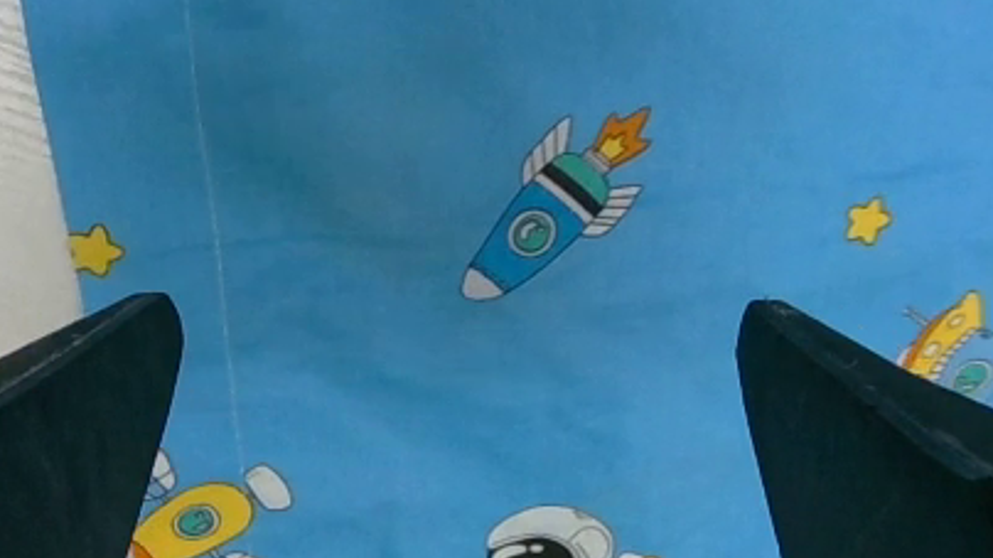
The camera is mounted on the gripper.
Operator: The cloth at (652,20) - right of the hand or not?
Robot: Yep.
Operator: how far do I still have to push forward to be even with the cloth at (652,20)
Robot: 3.3 inches.
